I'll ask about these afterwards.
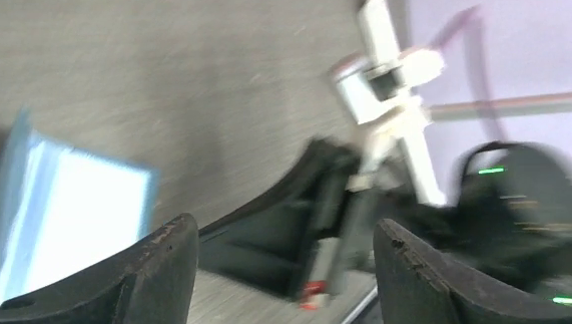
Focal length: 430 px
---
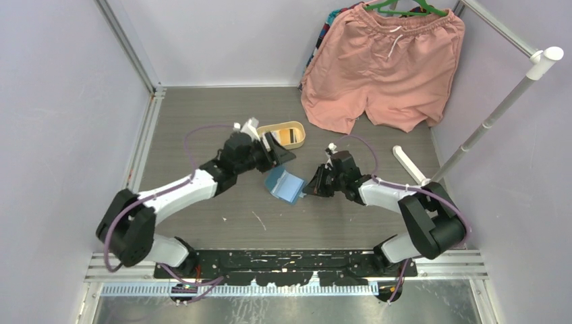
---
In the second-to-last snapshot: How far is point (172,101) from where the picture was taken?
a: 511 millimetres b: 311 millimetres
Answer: b
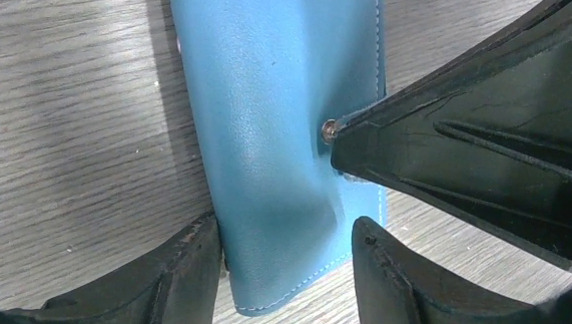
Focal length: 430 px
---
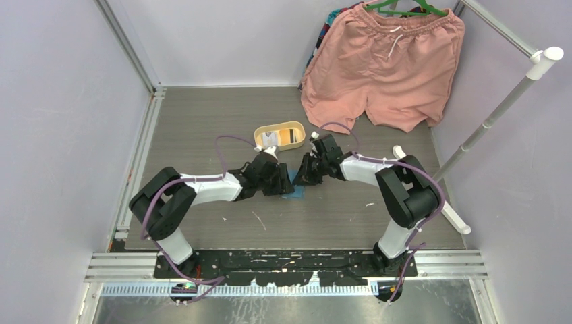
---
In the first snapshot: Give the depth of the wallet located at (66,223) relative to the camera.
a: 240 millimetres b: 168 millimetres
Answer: a
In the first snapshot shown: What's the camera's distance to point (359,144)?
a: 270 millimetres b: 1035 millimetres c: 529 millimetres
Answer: a
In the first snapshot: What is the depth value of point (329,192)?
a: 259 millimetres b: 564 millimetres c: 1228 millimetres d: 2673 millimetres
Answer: a
